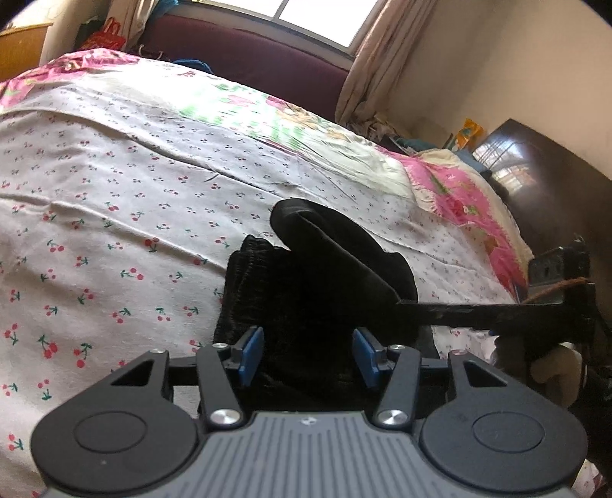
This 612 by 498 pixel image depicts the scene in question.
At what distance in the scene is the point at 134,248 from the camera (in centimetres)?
20.4

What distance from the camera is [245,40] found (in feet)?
4.96

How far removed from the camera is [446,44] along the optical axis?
1.50 metres

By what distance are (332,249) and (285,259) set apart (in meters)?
0.04

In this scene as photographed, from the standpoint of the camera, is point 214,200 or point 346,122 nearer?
point 214,200

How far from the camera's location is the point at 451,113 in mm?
1646

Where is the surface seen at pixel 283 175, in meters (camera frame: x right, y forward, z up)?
(-0.042, 0.458, 0.150)

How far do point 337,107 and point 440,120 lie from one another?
30.57 inches

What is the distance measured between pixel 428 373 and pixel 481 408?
1.25 inches

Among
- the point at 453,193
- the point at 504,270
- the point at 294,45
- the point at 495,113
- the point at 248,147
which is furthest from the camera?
the point at 294,45

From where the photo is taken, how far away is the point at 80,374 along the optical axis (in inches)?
4.87

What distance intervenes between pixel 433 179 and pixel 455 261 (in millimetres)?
429

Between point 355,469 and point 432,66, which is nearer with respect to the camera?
point 355,469

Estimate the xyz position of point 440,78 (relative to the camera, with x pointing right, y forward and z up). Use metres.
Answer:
(1.034, 1.703, 1.468)

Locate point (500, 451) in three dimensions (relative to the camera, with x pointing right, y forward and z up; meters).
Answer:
(0.041, 0.041, -0.040)

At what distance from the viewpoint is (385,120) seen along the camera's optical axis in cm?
187.5

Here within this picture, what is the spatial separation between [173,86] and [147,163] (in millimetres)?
477

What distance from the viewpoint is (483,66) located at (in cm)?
133.9

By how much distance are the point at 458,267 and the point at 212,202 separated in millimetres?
511

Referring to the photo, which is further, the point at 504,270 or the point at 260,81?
the point at 260,81

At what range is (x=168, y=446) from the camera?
4.7 centimetres

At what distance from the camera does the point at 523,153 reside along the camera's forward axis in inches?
40.00

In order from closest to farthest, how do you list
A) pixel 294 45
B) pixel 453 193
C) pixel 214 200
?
pixel 214 200, pixel 453 193, pixel 294 45
